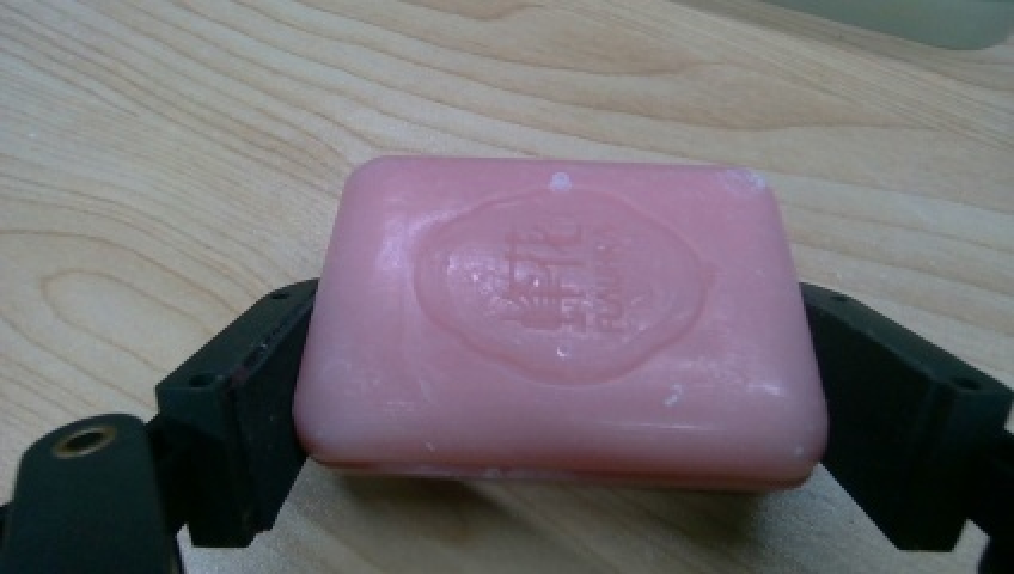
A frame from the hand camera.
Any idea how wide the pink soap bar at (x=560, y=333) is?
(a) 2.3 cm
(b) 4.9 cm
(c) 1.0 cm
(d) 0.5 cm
(b) 4.9 cm
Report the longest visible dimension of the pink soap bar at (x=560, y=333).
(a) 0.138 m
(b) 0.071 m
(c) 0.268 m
(b) 0.071 m
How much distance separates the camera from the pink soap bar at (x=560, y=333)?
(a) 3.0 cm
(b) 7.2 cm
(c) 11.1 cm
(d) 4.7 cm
(b) 7.2 cm
